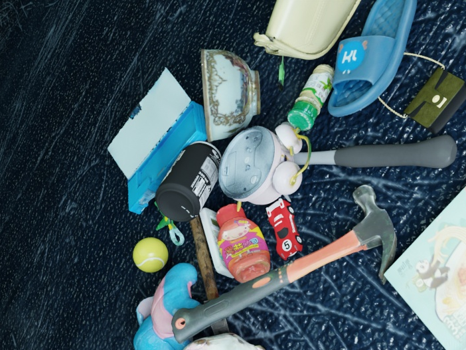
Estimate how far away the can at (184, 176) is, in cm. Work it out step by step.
Edges: (213, 145), (167, 217)
Actual size: about 14.7 cm
Size in the image = sqrt((213 - 167)^2 + (217 - 145)^2) = 85 px
Focal length: about 610 px
Distance from the camera = focal length * actual size / size in the image = 610 * 14.7 / 85 = 105.5 cm
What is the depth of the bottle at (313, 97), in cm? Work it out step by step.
Edges: (331, 67), (295, 129)
Actual size: about 11.0 cm
Size in the image = sqrt((331 - 295)^2 + (129 - 67)^2) = 72 px
Distance from the camera = focal length * actual size / size in the image = 610 * 11.0 / 72 = 93.2 cm
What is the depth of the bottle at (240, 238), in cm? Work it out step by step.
Edges: (224, 206), (256, 277)
Actual size: about 12.5 cm
Size in the image = sqrt((256 - 224)^2 + (277 - 206)^2) = 78 px
Distance from the camera = focal length * actual size / size in the image = 610 * 12.5 / 78 = 97.8 cm
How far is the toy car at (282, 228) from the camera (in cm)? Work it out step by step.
Edges: (278, 198), (293, 255)
Actual size: about 8.9 cm
Size in the image = sqrt((293 - 278)^2 + (255 - 198)^2) = 59 px
Distance from the camera = focal length * actual size / size in the image = 610 * 8.9 / 59 = 92.0 cm
